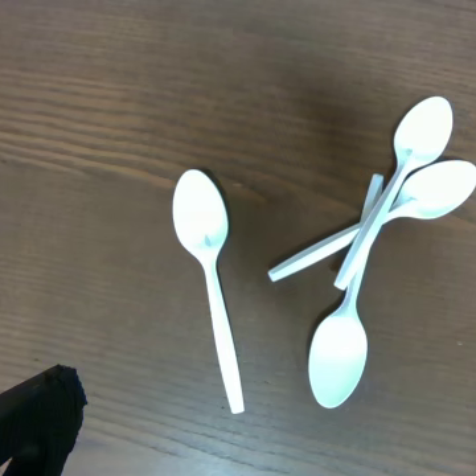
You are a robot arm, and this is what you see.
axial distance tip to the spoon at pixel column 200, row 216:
20.8 centimetres
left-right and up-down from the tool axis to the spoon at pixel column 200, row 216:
Left 5.4 centimetres; down 4.6 centimetres
